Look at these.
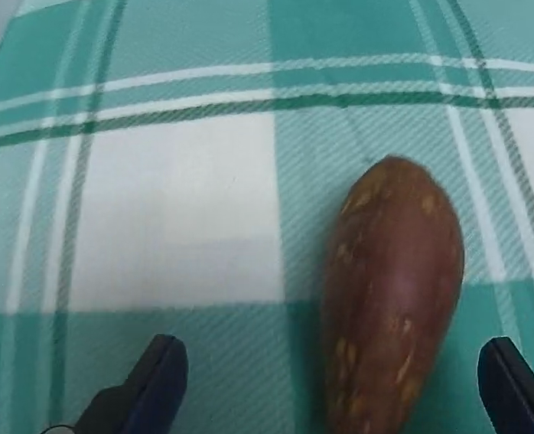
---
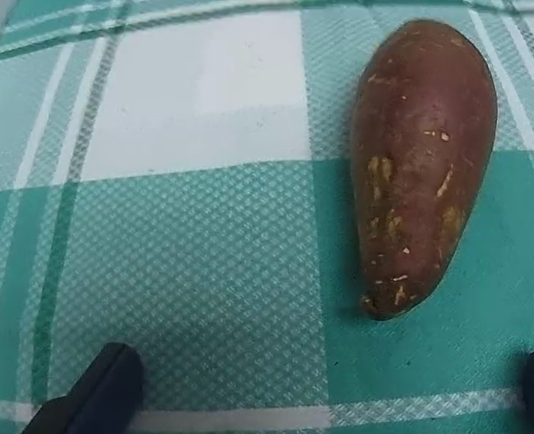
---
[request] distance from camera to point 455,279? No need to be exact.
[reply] about 4 inches
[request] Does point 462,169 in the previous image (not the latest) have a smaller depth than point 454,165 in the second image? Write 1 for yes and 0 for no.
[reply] 0
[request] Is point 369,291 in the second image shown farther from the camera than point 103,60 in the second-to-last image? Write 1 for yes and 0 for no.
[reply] 0
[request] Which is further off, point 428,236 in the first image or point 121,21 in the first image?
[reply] point 121,21 in the first image
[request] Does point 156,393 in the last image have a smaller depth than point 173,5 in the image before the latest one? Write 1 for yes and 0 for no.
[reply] 1
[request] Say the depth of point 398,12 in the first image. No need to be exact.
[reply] about 8 inches
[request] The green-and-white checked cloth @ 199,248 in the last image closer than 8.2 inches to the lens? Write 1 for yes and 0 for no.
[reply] 1
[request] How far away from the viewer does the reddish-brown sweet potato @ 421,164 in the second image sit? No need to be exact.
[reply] about 4 inches
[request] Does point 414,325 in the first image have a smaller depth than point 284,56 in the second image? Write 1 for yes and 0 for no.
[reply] 1
